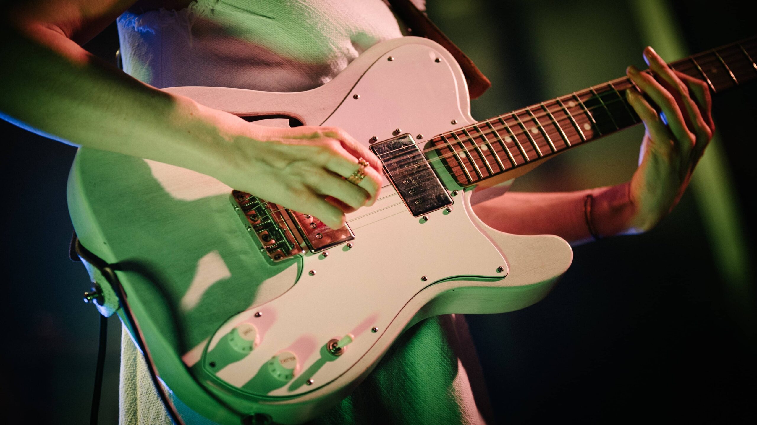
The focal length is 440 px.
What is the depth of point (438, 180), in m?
0.41
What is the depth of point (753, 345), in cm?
59.5
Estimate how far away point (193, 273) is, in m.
0.32
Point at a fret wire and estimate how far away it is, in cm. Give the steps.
Location: (458, 159)
Opposite edges: (443, 135), (472, 182)
Size in pixels = sqrt((472 - 443)^2 + (182 - 135)^2) = 55 px
Physical size ≈ 5.3 cm
Distance from the camera = focal length * physical size / size in pixels = 440 * 5.3 / 55 = 42.4 cm
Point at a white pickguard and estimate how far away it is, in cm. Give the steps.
Location: (361, 287)
Opposite edges: (222, 378), (468, 219)
Size in pixels = sqrt((468 - 222)^2 + (378 - 219)^2) = 293 px
Physical size ≈ 23.2 cm
Distance from the camera = focal length * physical size / size in pixels = 440 * 23.2 / 293 = 34.8 cm
